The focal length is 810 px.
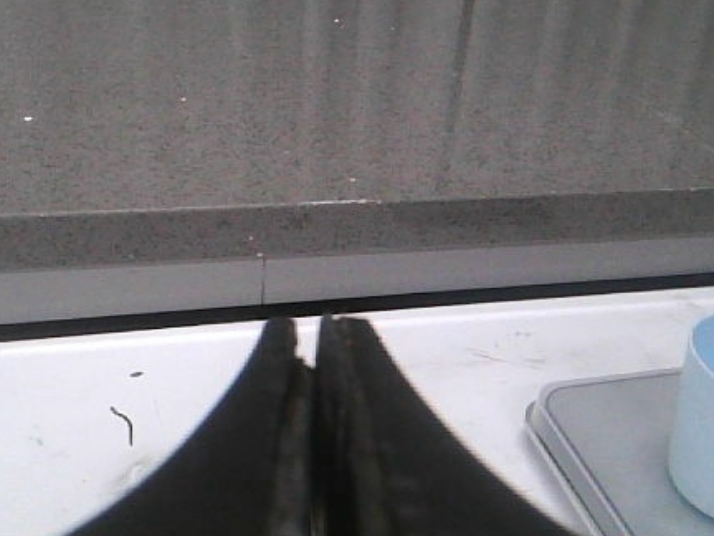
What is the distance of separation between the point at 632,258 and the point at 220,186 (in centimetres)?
32.6

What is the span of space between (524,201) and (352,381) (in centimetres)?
50.0

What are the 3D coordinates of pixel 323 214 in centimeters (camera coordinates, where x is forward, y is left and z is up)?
(54.9, 2.3, 3.6)

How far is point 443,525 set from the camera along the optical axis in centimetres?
7.2

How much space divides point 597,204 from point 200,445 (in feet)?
1.812

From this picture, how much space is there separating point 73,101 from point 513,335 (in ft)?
1.308

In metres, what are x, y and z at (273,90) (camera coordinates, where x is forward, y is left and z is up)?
(0.718, 0.075, 0.160)

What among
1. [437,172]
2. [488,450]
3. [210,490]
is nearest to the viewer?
[210,490]

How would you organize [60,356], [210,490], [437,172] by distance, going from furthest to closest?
[437,172] → [60,356] → [210,490]

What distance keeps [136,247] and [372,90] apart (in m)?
0.302

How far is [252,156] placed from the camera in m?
0.596

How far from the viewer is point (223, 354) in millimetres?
553

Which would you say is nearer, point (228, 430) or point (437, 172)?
point (228, 430)

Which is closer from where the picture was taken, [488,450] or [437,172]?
[488,450]

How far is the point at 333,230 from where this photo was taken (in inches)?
21.98

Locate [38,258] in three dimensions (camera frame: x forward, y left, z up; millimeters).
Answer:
(518, 205, 6)

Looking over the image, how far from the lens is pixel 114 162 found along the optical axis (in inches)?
22.45

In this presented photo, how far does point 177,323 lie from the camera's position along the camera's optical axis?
0.592 m

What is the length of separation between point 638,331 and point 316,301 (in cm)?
23.8

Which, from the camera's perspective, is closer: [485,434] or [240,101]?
[485,434]

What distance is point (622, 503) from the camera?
1.401 ft

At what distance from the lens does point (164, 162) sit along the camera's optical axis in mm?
577

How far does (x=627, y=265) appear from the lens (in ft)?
2.134
